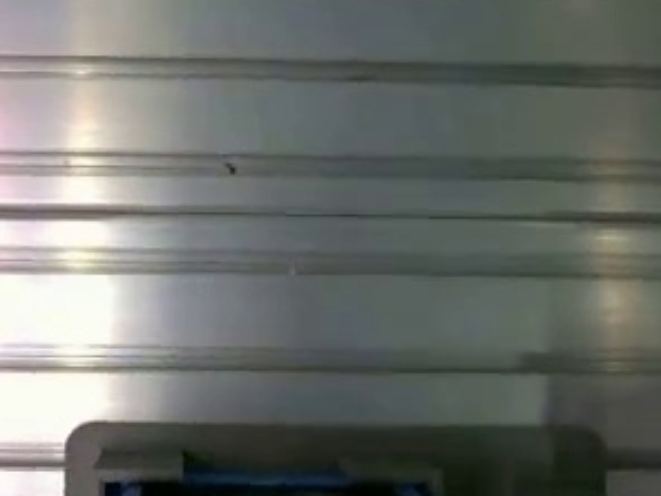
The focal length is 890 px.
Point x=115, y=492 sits 30.9 centimeters from the camera.
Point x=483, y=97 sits 37.8 centimeters from the camera.
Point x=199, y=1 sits 36.2 centimeters from the camera.
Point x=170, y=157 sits 36.0 centimeters from the camera.
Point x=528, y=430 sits 37.2 centimeters from the camera.
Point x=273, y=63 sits 36.6 centimeters from the camera.
